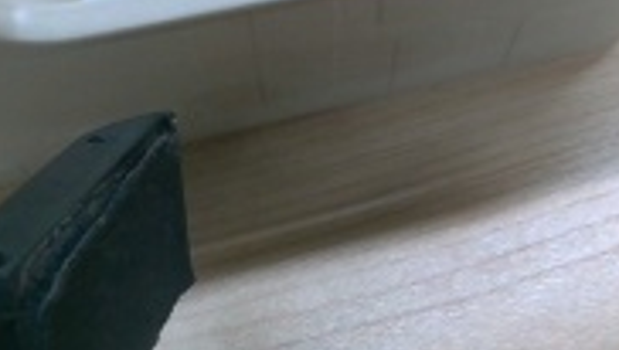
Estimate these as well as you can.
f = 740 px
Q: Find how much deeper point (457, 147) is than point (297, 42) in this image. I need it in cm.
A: 3.0 centimeters
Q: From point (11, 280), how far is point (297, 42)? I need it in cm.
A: 6.5 centimeters
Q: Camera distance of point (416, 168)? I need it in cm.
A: 14.8 centimeters
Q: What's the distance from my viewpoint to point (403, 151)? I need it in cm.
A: 15.0 centimeters
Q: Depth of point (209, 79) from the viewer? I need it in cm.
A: 12.5 centimeters
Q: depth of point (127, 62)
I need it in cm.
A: 11.4 centimeters
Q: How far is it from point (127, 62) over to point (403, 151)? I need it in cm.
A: 6.0 centimeters
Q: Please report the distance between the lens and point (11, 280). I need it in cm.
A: 6.6 centimeters
